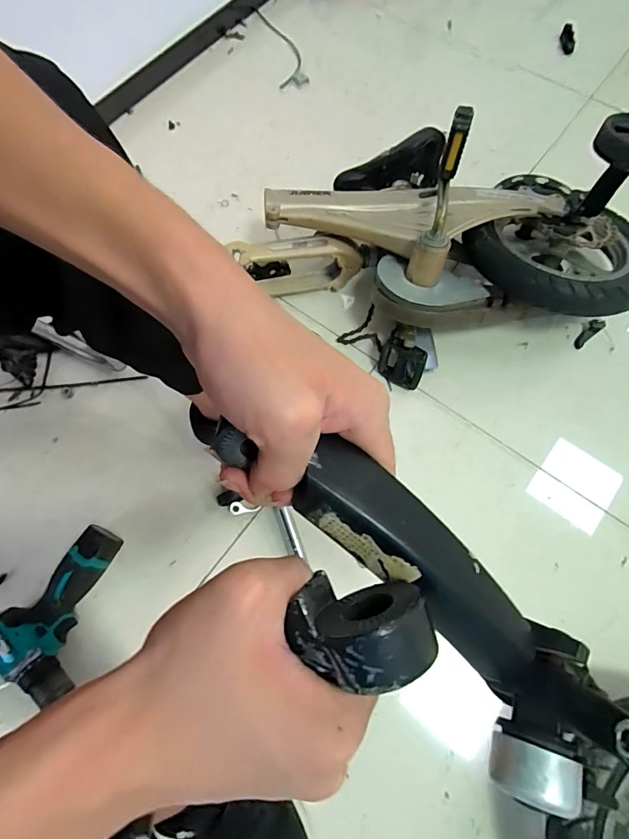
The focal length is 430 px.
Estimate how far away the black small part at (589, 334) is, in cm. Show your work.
Endpoints: (574, 348), (604, 321)
Real size: about 6.8 cm
Size in the image = sqrt((604 - 574)^2 + (348 - 321)^2) = 40 px
Depth = focal length * real size / size in the image = 430 * 6.8 / 40 = 73.1 cm
